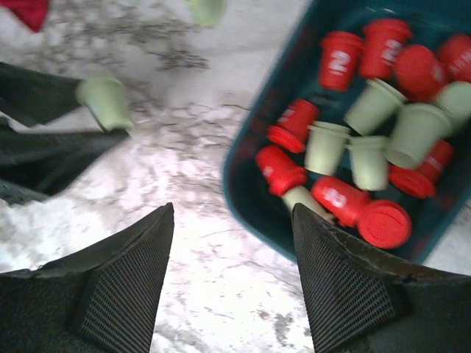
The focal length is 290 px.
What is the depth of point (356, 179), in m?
0.247
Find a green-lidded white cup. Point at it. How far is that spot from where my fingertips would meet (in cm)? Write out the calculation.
Where the fingertips would meet: pixel (226, 213), depth ≈ 14.9 cm
Green-lidded white cup: pixel (380, 99), depth ≈ 23.4 cm
Ahead = object depth − fingertip depth = 23.4 − 14.9 = 8.5 cm
Right of the fingertips ≈ 12.2 cm
Down from the fingertips ≈ -8.2 cm
Total distance = √(ahead² + right² + down²) = √(8.5² + 12.2² + (-8.2)²) = 17.0 cm
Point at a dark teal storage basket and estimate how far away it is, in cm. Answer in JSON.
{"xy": [434, 20], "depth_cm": 24.5}
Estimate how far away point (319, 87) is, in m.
0.279
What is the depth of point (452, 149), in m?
0.225
